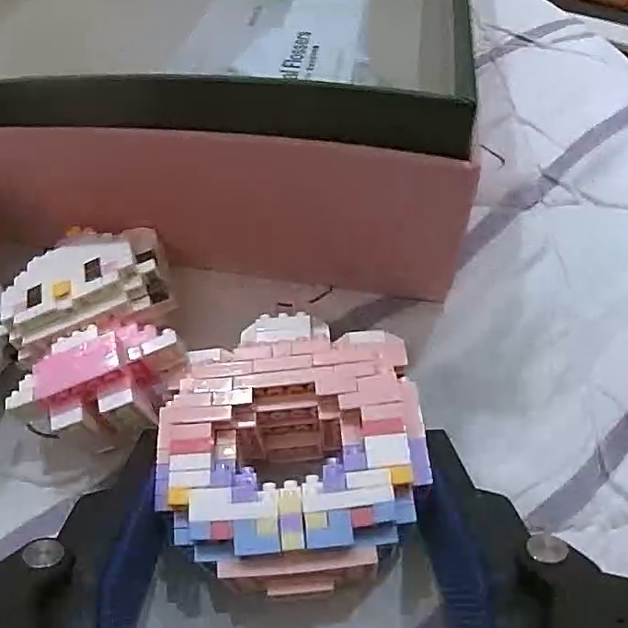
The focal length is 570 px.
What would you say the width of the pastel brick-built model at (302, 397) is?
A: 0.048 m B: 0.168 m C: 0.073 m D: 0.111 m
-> A
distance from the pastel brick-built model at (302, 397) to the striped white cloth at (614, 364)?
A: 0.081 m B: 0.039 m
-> A
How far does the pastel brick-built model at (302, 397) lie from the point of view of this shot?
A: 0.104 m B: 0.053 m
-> A
